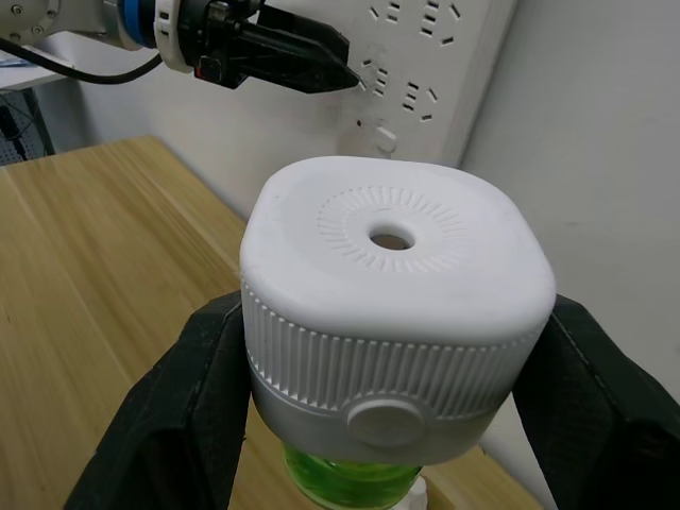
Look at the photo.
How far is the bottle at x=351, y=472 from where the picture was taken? Approx. 8.7 centimetres
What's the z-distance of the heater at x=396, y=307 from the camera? Approx. 6.3 centimetres
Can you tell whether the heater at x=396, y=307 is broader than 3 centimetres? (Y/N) Y
